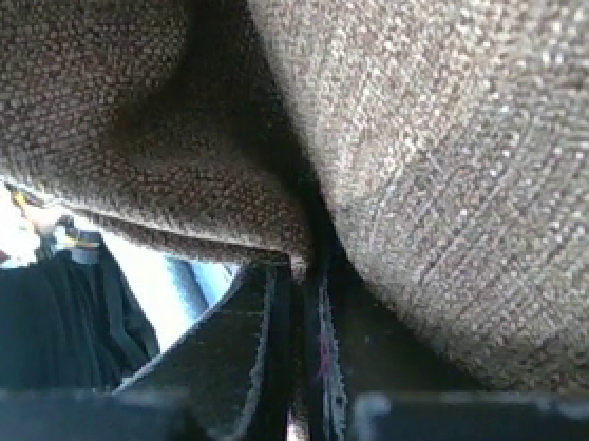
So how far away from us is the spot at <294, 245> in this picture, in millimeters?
roughly 119 mm
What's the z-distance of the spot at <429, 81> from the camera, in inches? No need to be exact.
roughly 3 in
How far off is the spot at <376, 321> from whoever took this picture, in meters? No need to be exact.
roughly 0.10 m
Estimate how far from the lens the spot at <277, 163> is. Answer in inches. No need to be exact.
roughly 5 in
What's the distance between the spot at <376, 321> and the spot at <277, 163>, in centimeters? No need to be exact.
roughly 3 cm
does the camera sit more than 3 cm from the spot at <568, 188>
yes
